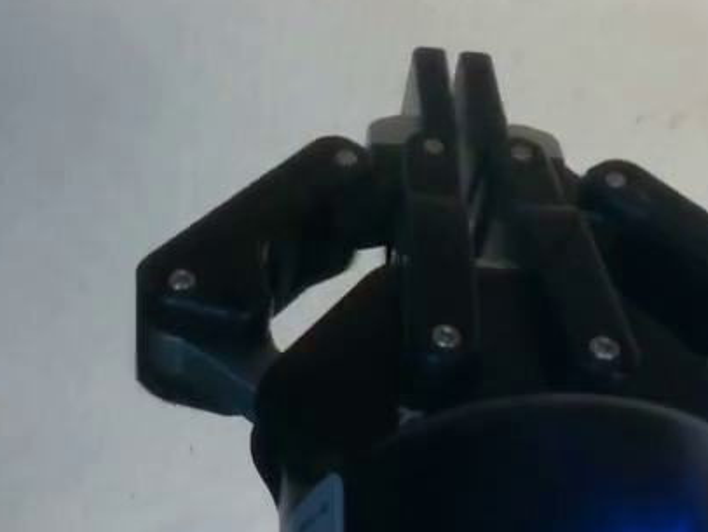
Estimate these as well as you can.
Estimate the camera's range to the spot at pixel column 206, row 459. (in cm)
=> 64.6cm
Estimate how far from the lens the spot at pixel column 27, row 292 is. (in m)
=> 0.548m
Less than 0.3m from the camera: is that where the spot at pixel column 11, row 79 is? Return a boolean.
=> false
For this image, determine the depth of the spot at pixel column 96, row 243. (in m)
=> 0.527m
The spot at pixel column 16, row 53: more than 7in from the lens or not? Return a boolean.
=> true
